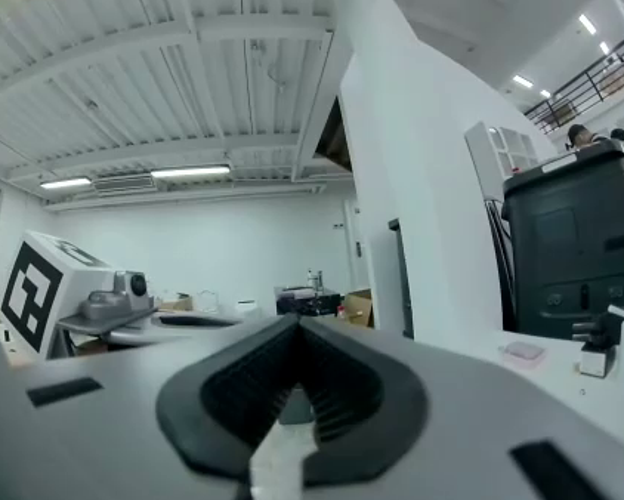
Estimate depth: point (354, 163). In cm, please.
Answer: approximately 161.7 cm
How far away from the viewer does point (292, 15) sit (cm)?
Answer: approximately 107.5 cm
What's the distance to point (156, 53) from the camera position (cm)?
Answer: approximately 113.5 cm
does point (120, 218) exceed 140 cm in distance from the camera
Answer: yes
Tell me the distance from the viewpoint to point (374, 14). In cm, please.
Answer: approximately 65.8 cm
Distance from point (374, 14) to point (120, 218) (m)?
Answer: approximately 4.554 m
